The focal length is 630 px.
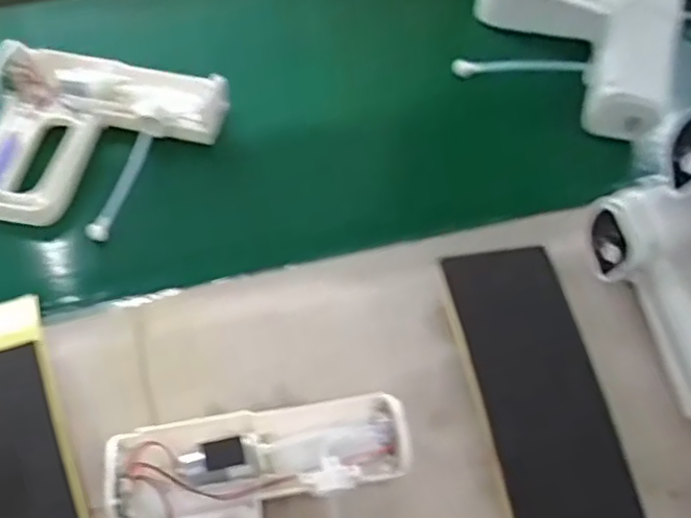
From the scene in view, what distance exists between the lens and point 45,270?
23.98 inches

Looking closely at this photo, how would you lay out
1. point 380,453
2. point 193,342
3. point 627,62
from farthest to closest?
point 627,62, point 193,342, point 380,453

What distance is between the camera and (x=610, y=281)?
0.56 m

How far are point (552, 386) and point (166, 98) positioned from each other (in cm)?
43.2

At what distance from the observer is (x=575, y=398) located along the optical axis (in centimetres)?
51.2

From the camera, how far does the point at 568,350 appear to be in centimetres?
51.4

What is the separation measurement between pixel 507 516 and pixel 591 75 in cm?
42.6

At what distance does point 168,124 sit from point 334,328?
0.829 feet

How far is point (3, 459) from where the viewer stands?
416mm

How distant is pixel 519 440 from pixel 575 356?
0.312ft

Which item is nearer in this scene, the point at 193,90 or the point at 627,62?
the point at 193,90

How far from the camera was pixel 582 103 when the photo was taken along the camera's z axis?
0.69 meters

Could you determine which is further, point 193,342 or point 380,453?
point 193,342

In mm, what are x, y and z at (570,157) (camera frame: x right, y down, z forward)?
(215, -91, 703)

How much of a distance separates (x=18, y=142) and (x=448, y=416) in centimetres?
45.7

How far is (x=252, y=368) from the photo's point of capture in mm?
506

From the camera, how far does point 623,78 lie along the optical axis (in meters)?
0.72

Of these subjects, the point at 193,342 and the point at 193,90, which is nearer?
the point at 193,342

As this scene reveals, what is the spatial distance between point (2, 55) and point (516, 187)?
1.821ft

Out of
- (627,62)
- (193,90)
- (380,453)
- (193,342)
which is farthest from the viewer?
(627,62)

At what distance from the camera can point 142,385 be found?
474 millimetres

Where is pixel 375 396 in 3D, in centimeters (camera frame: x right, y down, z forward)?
(2.0, 10.4, 46.6)

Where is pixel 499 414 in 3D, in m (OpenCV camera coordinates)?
(0.131, 0.141, 0.570)
